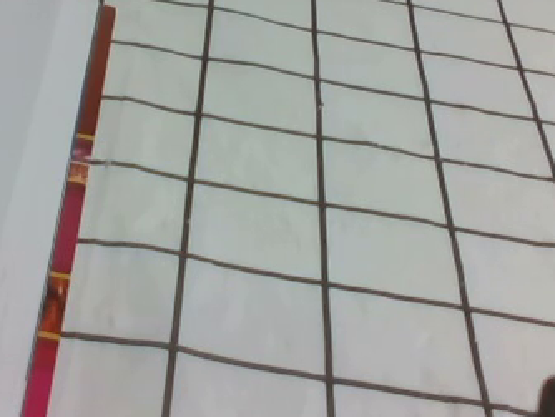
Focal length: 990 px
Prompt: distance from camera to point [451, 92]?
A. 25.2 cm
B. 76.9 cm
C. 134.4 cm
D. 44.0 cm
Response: D

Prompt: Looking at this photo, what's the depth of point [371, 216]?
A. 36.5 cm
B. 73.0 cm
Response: A

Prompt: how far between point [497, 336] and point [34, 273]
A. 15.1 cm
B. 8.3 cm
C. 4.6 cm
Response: A

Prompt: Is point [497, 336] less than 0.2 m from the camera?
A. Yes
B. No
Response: B

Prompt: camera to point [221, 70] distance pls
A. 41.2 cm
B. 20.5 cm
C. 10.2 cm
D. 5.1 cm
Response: A

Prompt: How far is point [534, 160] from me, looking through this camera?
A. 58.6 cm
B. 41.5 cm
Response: B

